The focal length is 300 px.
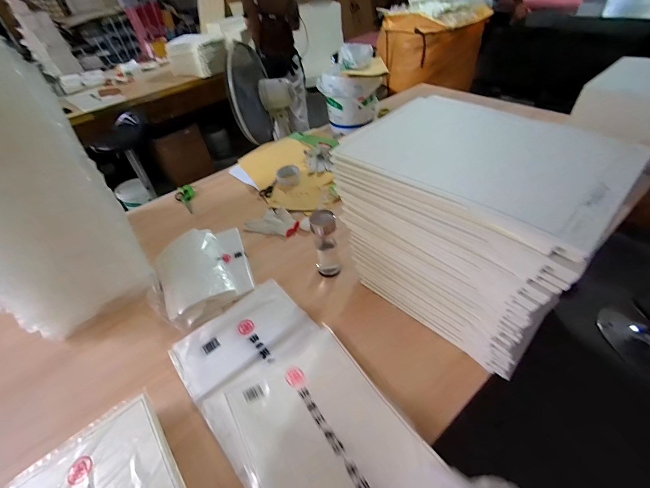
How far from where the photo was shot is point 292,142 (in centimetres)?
133.6

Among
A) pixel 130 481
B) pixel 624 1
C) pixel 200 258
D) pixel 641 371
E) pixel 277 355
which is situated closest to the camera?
pixel 130 481

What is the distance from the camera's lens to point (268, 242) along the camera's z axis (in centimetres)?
95.4

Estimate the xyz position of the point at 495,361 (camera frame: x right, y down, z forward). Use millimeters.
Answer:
(324, 223, 579)

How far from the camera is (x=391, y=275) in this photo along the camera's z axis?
66.8 cm

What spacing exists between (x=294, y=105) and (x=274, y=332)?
2.132 meters

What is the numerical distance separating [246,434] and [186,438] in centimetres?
13.4

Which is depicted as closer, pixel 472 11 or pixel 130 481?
pixel 130 481

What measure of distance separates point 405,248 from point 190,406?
0.544 metres

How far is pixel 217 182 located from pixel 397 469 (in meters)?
1.106

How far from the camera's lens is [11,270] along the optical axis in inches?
25.54

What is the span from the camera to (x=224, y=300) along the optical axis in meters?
0.807

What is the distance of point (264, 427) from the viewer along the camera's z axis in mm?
557

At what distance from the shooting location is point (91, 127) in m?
2.000

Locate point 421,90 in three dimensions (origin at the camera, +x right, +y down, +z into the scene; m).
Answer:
(0.502, -0.797, 1.586)

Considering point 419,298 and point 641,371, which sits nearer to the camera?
point 419,298

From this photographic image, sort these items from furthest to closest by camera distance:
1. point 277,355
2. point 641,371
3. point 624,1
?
point 624,1, point 641,371, point 277,355

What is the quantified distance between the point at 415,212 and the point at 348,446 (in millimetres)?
403

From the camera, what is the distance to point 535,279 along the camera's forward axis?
36.7 centimetres

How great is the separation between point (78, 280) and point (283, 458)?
0.647 m

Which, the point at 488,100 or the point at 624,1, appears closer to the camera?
the point at 488,100

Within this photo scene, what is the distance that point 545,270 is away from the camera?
1.147ft

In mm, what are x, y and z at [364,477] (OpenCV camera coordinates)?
(61, 361, 472)
